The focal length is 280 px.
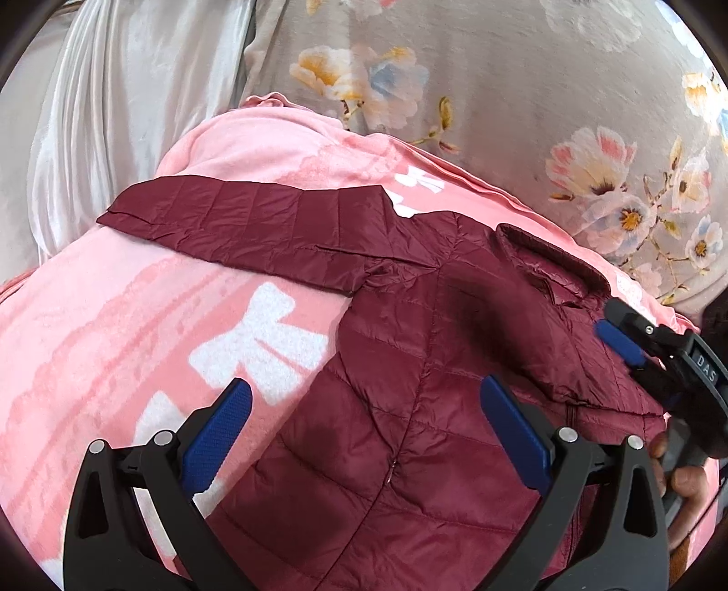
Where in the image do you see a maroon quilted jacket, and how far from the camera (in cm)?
(410,364), 21.6 cm

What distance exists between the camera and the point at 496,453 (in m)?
0.165

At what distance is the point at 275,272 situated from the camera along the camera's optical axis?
266mm

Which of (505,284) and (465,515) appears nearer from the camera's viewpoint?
(465,515)

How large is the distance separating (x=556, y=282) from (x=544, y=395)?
233 millimetres

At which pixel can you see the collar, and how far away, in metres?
(551, 259), 0.385 metres

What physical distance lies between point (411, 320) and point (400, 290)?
37 mm

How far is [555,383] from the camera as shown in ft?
0.702

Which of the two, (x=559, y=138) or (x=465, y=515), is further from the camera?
(x=559, y=138)

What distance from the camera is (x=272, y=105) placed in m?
0.498

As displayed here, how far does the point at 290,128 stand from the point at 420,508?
547 millimetres

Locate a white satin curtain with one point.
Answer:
(90, 114)

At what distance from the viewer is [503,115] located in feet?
1.265

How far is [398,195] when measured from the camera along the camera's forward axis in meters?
0.456

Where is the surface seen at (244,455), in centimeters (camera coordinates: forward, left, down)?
(15.0, 7.8, 10.6)

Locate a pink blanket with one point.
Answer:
[113, 318]

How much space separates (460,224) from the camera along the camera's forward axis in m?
0.392

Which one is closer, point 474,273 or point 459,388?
point 459,388

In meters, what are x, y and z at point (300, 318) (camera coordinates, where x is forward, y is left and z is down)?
(0.244, 0.055, 0.021)

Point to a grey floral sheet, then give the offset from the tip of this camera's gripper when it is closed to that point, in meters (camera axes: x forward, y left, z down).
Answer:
[501, 91], offset (0.224, -0.245, -0.395)

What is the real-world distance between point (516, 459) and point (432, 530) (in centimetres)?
10.1

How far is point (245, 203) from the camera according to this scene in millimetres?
330
